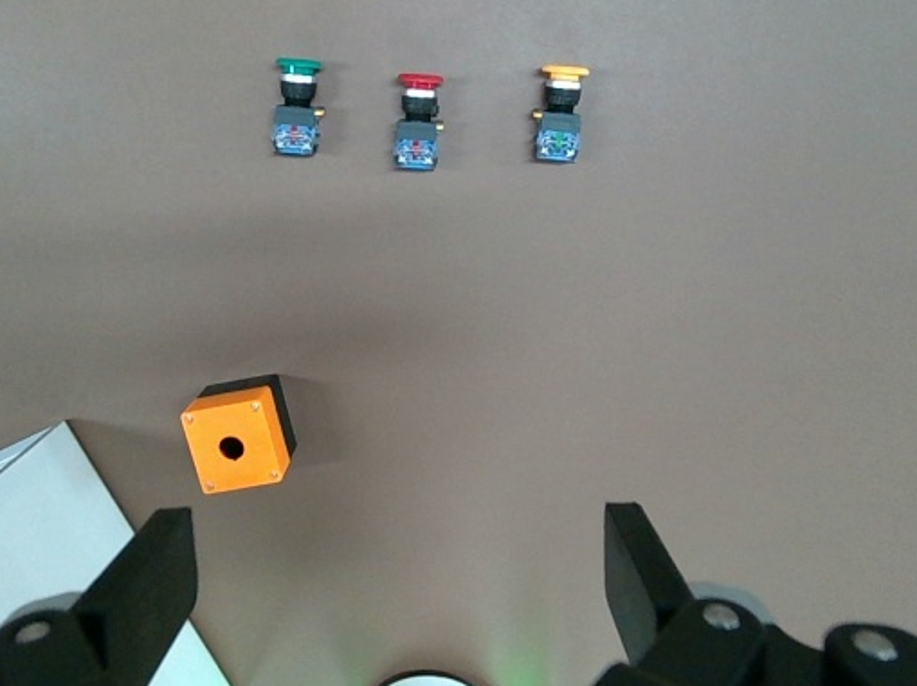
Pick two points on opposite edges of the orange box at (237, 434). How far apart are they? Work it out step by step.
Real size ≈ 8.7 cm
Edge pixels: (189, 442), (290, 426)
Size in pixels = √((290 - 189)² + (442 - 426)²) = 102 px
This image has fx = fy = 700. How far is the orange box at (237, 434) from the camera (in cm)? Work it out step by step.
Depth = focal length × real size / size in pixels = 700 × 8.7 / 102 = 59.7 cm
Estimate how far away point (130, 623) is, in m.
0.119
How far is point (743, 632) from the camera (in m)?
0.100
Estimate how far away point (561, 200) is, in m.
0.609
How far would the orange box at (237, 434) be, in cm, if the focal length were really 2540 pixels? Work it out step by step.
Depth = focal length × real size / size in pixels = 2540 × 8.7 / 102 = 216.6 cm
